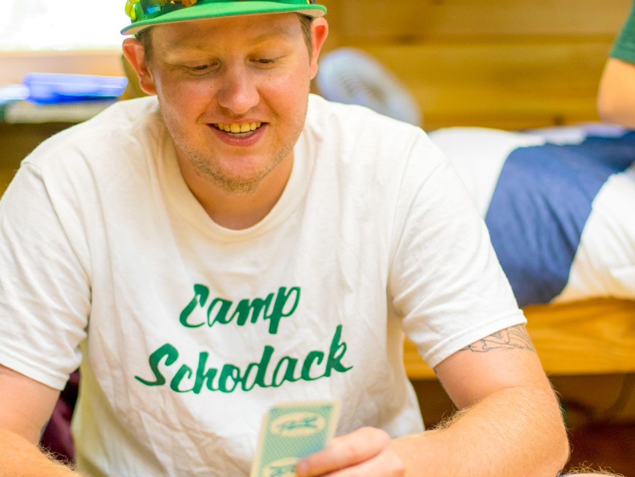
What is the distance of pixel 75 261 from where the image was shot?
1.20 meters

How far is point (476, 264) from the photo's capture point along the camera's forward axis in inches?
47.2

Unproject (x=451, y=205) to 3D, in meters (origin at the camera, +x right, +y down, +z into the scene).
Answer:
(0.16, -0.04, 1.23)

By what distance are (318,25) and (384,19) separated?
154 centimetres

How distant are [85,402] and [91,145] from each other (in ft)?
1.08

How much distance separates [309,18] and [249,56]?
116 mm

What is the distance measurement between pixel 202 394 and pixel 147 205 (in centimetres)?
24

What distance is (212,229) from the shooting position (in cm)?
122

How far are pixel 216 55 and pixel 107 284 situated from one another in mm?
298

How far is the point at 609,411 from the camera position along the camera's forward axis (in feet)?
8.40

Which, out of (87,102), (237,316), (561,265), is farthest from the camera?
(87,102)

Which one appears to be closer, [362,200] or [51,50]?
[362,200]

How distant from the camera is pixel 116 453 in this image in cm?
125

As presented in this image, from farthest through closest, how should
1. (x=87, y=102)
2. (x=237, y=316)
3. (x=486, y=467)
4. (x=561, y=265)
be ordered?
(x=87, y=102) > (x=561, y=265) > (x=237, y=316) > (x=486, y=467)

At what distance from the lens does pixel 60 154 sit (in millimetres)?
1244

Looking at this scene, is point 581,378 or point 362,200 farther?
point 581,378

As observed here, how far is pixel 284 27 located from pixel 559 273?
81cm

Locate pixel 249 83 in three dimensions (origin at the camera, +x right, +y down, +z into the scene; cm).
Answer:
(-8, -18, 117)

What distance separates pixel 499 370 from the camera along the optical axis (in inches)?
44.8

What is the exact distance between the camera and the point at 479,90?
278 cm

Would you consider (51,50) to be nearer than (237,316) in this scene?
No

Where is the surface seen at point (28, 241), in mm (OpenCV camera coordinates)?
(-334, 4, 1188)

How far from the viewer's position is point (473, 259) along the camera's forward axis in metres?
1.20
